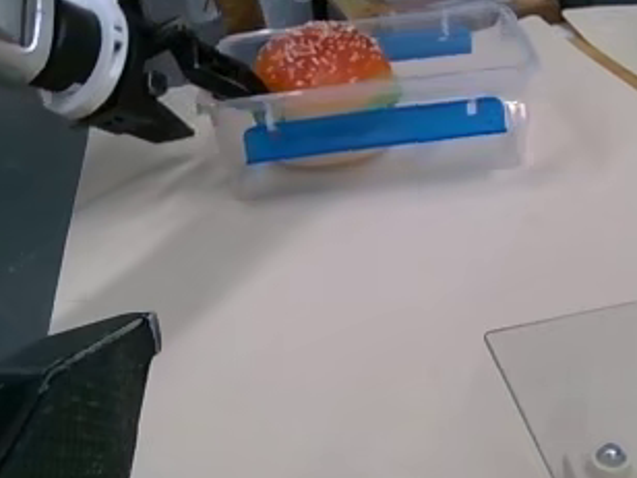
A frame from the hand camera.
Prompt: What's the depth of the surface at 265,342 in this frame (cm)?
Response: 37.5 cm.

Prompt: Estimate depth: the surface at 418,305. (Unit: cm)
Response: 37.9 cm.

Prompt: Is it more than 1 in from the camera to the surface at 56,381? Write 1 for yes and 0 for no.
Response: 1

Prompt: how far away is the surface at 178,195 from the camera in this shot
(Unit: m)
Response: 0.517 m.

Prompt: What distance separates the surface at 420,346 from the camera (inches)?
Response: 13.9 in.

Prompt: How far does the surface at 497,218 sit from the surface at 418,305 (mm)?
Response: 84 mm.

